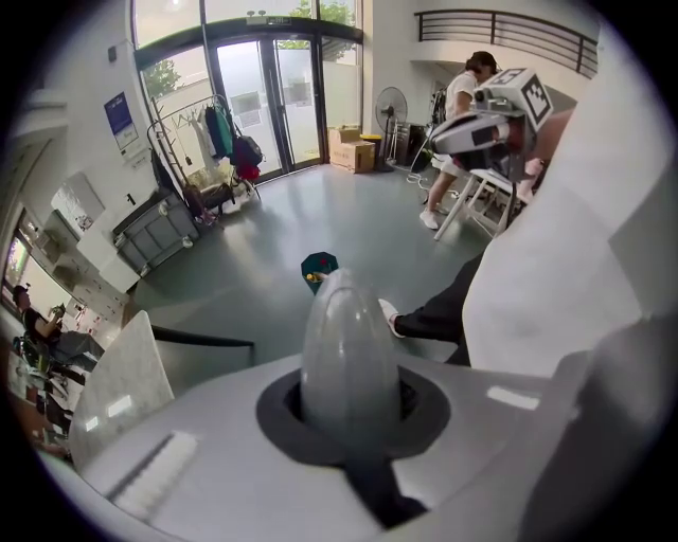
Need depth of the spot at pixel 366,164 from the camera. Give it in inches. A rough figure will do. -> 97
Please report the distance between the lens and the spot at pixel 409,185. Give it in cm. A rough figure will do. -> 217
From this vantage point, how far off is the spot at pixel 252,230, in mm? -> 1618
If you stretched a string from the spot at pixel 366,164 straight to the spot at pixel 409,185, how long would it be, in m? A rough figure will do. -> 0.87
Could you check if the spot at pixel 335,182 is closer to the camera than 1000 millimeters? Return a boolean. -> false
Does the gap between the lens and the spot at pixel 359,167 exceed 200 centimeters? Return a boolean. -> true
